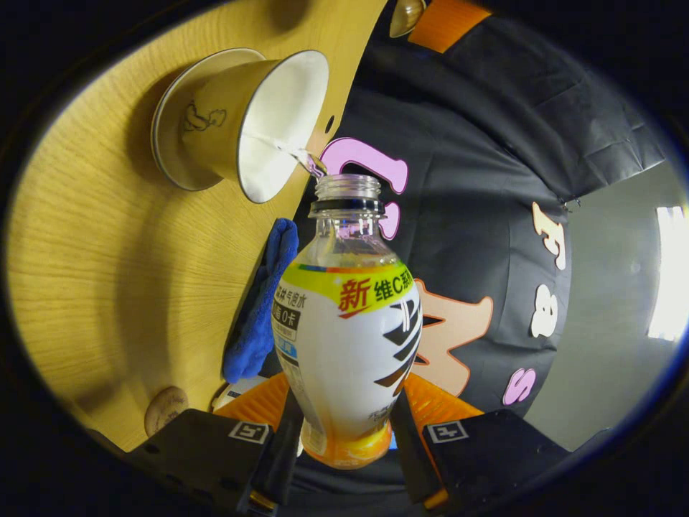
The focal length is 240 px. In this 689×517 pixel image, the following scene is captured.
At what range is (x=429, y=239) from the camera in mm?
623

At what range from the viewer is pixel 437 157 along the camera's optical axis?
57.9 cm

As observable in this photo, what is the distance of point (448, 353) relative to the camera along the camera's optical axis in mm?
540

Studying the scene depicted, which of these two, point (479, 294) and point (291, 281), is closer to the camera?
point (291, 281)

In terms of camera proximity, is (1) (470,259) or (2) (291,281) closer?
(2) (291,281)

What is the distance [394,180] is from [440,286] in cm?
35.9

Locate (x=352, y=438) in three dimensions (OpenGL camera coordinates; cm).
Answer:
(0.3, -10.1, -8.1)

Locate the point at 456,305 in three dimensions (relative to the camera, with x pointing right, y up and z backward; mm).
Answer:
(315, -149, -579)

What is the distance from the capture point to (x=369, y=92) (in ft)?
1.772

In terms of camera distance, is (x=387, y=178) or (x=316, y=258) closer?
(x=316, y=258)

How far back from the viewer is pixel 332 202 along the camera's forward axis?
84 millimetres

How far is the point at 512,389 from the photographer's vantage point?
56.2cm

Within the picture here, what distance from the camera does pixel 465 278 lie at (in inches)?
24.08

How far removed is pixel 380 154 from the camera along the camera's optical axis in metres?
0.583

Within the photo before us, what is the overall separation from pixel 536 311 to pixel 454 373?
1.607ft

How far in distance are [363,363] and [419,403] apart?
0.160ft

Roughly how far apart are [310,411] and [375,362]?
4.8 centimetres

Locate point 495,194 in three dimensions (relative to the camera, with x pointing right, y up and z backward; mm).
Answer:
(487, 238, -604)

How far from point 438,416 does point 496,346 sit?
0.726m

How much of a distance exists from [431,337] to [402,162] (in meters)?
0.551

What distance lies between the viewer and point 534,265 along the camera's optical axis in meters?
0.682
